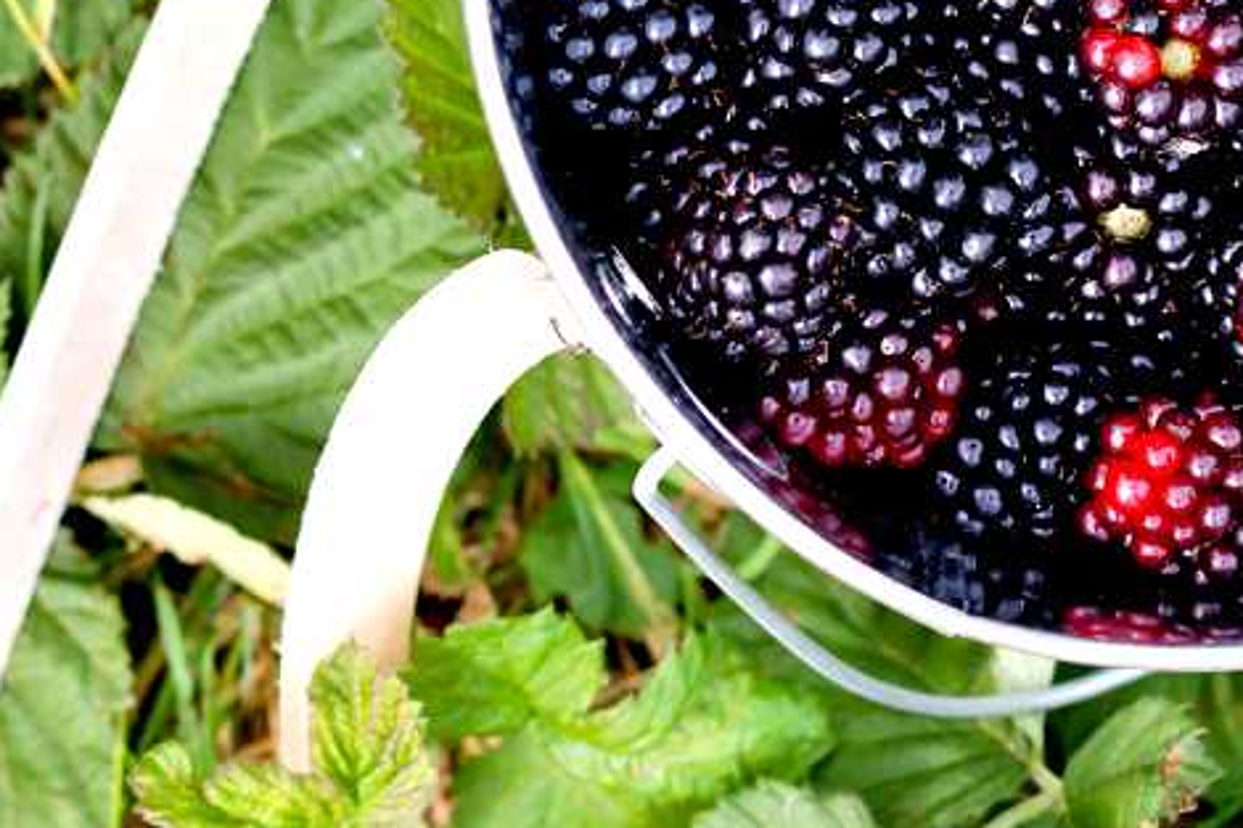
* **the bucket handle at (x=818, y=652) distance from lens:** 0.329 metres
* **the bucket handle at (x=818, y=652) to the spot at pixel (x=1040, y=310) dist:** 0.044 metres
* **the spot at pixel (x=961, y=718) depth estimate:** 0.359 metres
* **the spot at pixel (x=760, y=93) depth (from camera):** 0.315 metres
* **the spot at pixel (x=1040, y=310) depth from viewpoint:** 0.321 metres
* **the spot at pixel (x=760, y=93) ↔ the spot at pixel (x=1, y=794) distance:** 0.142 metres
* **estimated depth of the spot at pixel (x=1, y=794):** 0.383 metres
